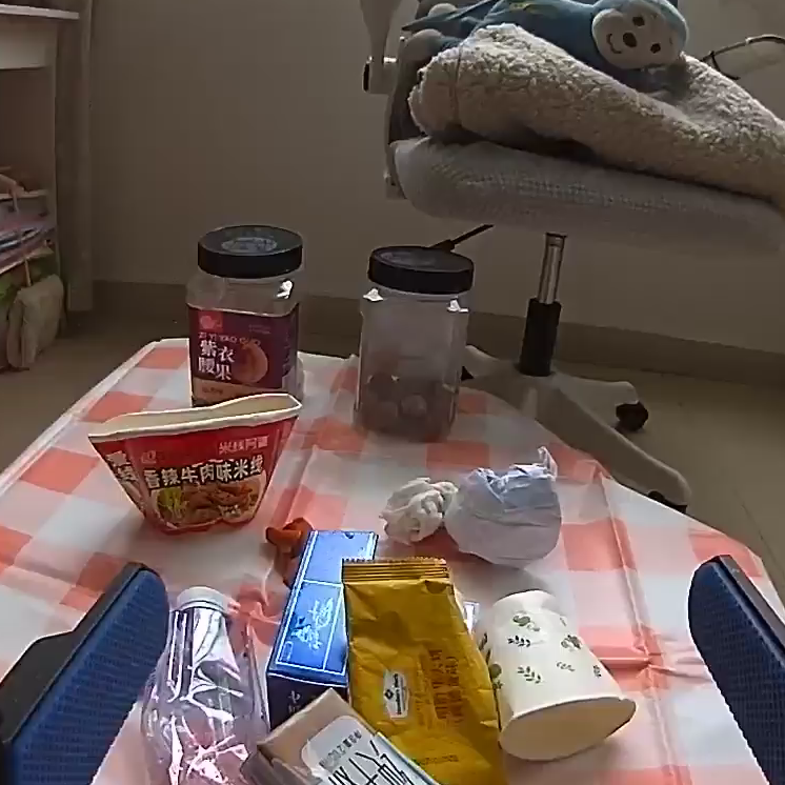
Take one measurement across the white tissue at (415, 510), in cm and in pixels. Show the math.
Actual size ≈ 5.0 cm
Opposite edges: (402, 543), (429, 478)
Size in the image = √((429 - 402)² + (543 - 478)²) = 70 px
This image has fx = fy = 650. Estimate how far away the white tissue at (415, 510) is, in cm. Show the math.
Distance = focal length × actual size / size in the image = 650 × 5.0 / 70 = 46.4 cm
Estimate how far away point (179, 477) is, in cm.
41.6
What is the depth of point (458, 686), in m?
0.297
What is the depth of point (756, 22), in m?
1.164
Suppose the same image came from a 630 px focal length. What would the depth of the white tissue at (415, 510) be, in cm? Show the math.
Distance = focal length × actual size / size in the image = 630 × 5.0 / 70 = 45.0 cm
